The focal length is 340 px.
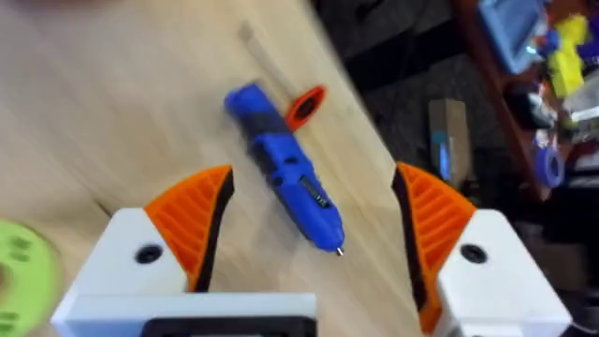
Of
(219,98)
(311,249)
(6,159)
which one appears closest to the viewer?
(6,159)

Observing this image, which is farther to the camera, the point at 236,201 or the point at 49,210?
the point at 236,201

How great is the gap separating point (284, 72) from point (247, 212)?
16.5 centimetres

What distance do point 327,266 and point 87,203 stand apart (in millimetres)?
260

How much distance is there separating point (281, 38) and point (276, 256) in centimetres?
24.6

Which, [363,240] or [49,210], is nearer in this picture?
[49,210]

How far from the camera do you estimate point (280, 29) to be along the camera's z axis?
396 millimetres

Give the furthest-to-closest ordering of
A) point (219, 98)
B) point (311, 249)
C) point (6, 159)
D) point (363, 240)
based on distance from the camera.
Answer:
point (363, 240) > point (311, 249) > point (219, 98) > point (6, 159)

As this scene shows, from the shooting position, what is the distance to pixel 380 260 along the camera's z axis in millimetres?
464

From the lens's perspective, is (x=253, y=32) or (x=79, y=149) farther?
(x=253, y=32)

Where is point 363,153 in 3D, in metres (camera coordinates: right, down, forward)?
(0.081, -0.013, 0.462)

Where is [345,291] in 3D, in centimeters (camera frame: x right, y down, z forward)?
(5.2, 15.9, 42.4)

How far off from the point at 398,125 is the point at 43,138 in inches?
59.94

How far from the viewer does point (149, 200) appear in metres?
0.30

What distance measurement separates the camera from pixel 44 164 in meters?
0.26

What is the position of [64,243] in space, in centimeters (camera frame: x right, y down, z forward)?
(-18.5, 6.2, 26.4)

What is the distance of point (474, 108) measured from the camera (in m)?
2.04

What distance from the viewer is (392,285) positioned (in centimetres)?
47.4

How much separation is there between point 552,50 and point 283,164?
97.5 centimetres

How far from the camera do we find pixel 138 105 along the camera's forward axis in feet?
1.00

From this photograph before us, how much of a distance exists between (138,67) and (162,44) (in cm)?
3.3

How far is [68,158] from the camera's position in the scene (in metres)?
0.27

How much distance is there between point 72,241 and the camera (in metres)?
0.27
